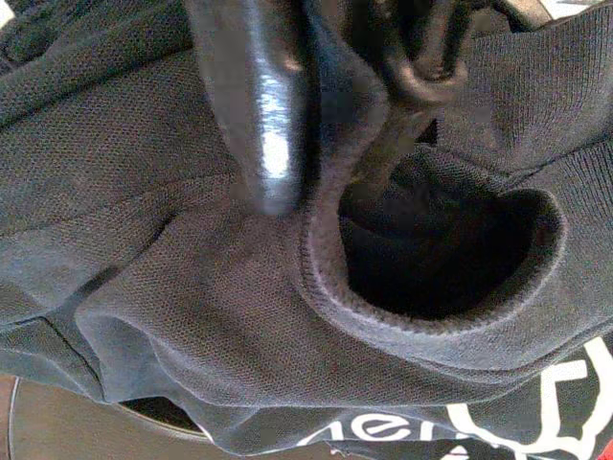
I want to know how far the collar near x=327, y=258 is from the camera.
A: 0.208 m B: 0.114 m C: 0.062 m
C
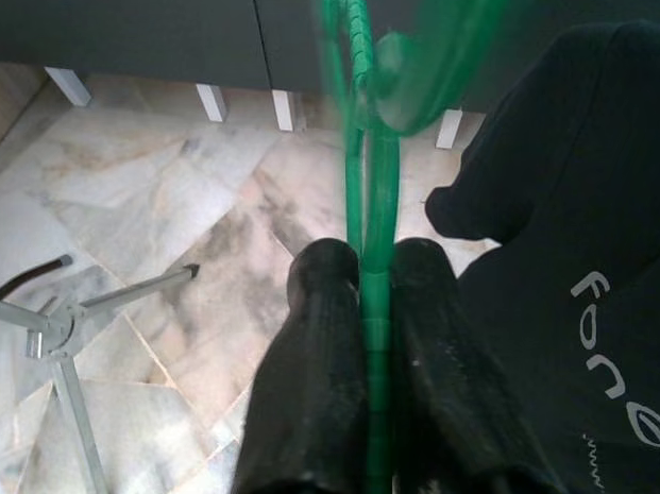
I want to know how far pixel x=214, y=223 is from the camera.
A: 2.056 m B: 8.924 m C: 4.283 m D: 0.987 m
D
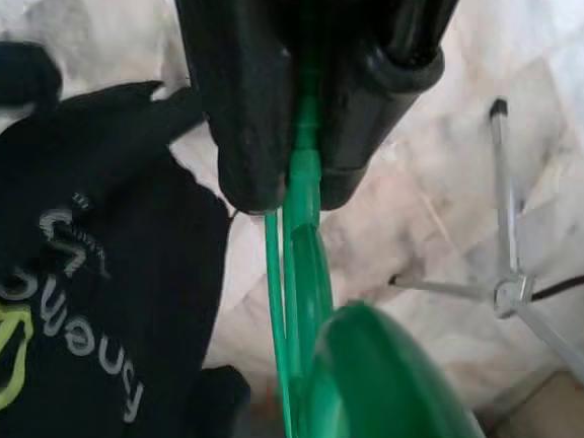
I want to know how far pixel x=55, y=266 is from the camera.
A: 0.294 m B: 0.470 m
A
